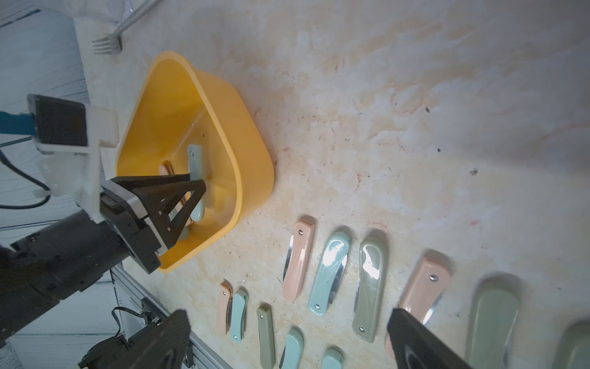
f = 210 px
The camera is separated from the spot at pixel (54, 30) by 44.2 cm.
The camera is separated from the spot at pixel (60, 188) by 16.9 cm.
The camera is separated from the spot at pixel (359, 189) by 18.3 cm.
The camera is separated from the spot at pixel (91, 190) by 16.2 cm.
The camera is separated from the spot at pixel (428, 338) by 7.1 cm.
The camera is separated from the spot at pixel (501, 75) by 12.4 cm.
